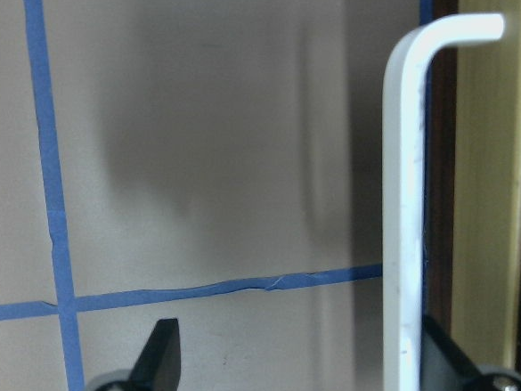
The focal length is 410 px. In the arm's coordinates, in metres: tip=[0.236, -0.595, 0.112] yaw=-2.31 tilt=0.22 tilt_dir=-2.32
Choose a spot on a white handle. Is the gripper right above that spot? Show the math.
White handle: pixel (401, 233)
Where the gripper would land: (241, 248)
Gap right in the image ≈ 0.022 m
Gap up in the image ≈ 0.046 m
Image right, in the arm's axes = (cos(yaw), sin(yaw)) = (cos(-2.31), sin(-2.31)) = (-0.674, -0.739)
Image up, in the arm's axes = (-sin(yaw), cos(yaw)) = (0.739, -0.674)
Move = gap right × image right + gap up × image up = 0.022 × (-0.674, -0.739) + 0.046 × (0.739, -0.674) = (0.019, -0.047) m
Target = tip + move = (0.236, -0.595) + (0.019, -0.047) = (0.255, -0.642) m
Length of the move = √(0.019² + (-0.047)²) = 0.051 m
Lined up (within 0.02 m)? 0.051 ≥ 0.02, so no
